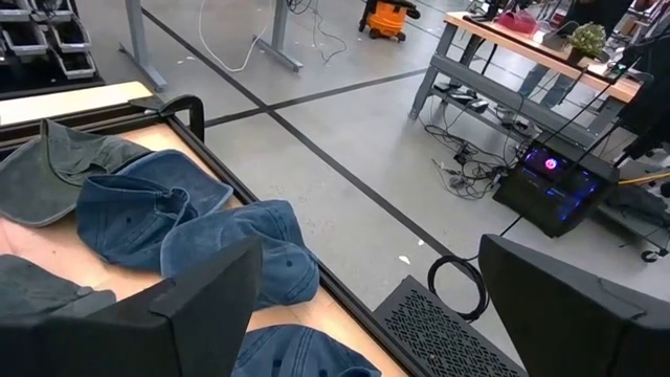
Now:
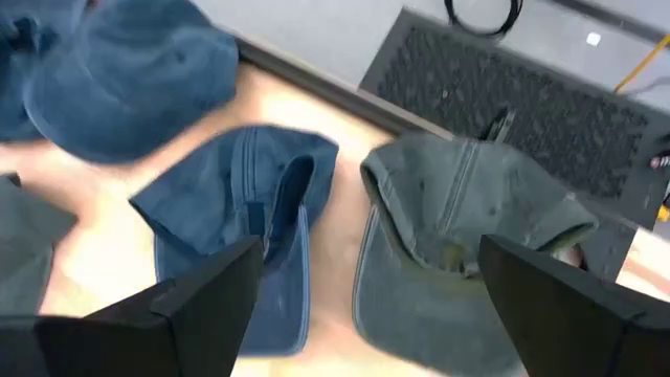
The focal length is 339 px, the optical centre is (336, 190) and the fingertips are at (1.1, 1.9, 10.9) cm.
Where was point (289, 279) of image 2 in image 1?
out of view
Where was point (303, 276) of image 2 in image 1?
out of view
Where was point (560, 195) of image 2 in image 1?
out of view
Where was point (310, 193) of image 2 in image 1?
out of view
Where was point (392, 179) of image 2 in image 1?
out of view
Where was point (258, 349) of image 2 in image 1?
out of view
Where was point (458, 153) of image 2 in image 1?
out of view
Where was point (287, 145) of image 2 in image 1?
[334, 355]
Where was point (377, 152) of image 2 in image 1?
out of view
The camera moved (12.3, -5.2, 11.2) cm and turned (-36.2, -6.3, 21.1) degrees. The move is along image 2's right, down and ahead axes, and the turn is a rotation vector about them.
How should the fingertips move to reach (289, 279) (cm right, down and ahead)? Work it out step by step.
Same point in image 1: out of view, so can't triangulate
Depth by eye ~ 31.0 cm
Right of the camera = (x - centre x) * depth / focal length = (289 - 336) * 31.0 / 339 = -4.3 cm
Down from the camera = (y - centre y) * depth / focal length = (279 - 190) * 31.0 / 339 = 8.1 cm
Offset = (right, down, depth) - fingertips = (-4.3, 8.1, 31.0) - (1.1, 1.9, 10.9) = (-5.4, 6.2, 20.1) cm
Would closing now pinch that exact spot? no
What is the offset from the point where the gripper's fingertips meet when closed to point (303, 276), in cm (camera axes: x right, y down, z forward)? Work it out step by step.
Same point in image 1: out of view, so can't triangulate
Depth by eye ~ 29.2 cm
Right of the camera = (x - centre x) * depth / focal length = (303 - 336) * 29.2 / 339 = -2.8 cm
Down from the camera = (y - centre y) * depth / focal length = (276 - 190) * 29.2 / 339 = 7.4 cm
Offset = (right, down, depth) - fingertips = (-2.8, 7.4, 29.2) - (1.1, 1.9, 10.9) = (-3.9, 5.5, 18.3) cm
Would closing now pinch that exact spot? no
